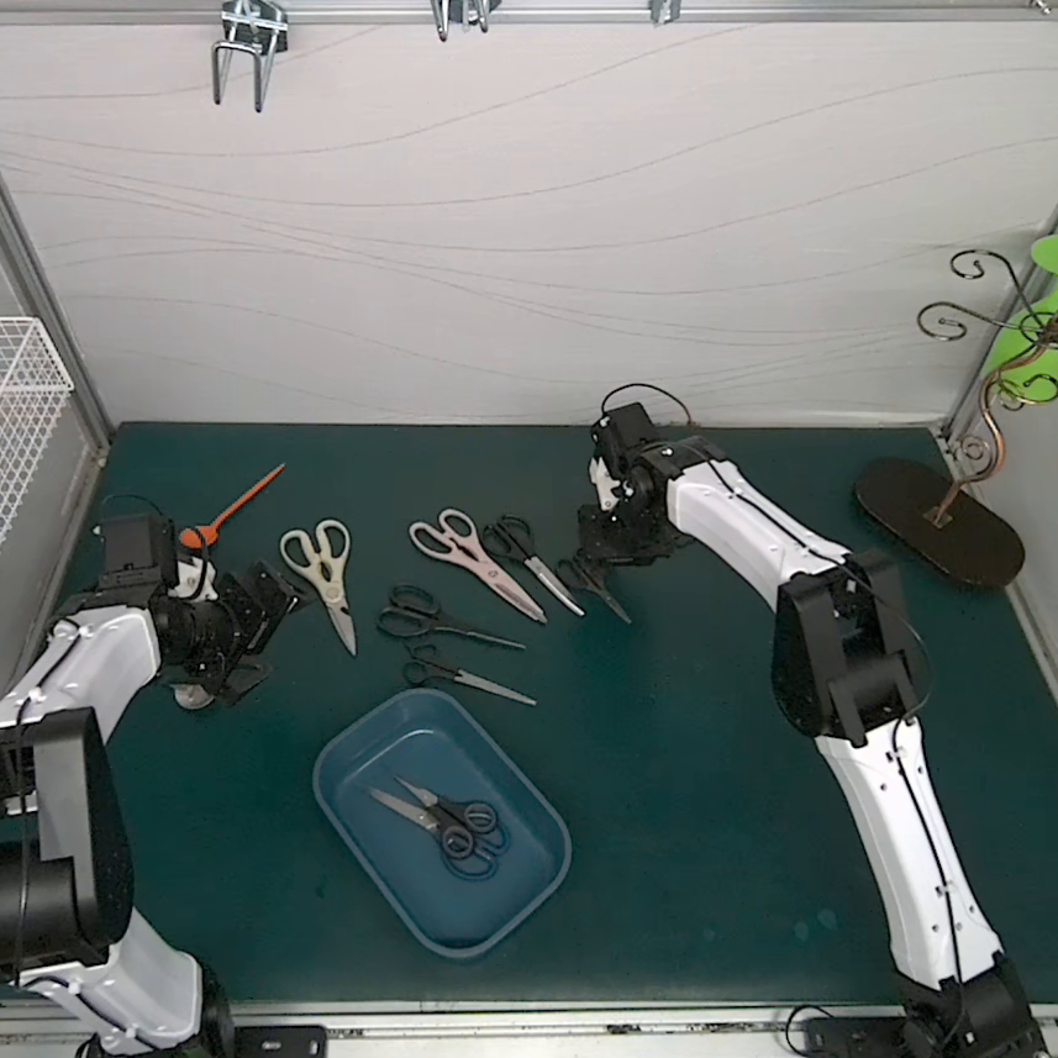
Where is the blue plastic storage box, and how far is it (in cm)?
(425, 738), 94.2 cm
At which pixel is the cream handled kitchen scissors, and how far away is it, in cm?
(322, 553), 109.4 cm
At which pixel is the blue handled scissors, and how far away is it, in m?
(487, 854), 0.861 m
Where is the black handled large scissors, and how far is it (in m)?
(454, 825), 0.873 m
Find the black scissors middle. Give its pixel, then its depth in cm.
(411, 614), 104.6 cm
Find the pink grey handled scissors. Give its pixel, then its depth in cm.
(452, 536), 111.5 cm
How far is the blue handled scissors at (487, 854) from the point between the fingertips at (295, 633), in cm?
29.0
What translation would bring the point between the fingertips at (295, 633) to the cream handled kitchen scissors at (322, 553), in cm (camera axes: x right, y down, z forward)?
-0.4, -7.5, 16.5
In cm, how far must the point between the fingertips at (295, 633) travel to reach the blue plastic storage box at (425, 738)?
17.3
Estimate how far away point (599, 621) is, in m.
1.048
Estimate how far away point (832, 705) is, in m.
0.666
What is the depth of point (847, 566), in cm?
68.4
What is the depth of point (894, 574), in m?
0.671
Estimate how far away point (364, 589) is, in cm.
106.8
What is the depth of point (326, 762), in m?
0.864
